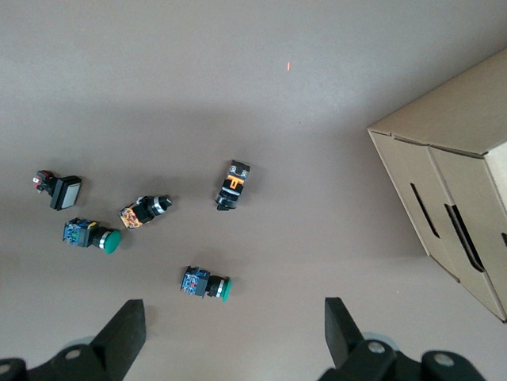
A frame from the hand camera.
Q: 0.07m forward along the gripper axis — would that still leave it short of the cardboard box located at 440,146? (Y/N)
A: Y
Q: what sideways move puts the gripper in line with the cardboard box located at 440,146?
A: right: 17.2cm
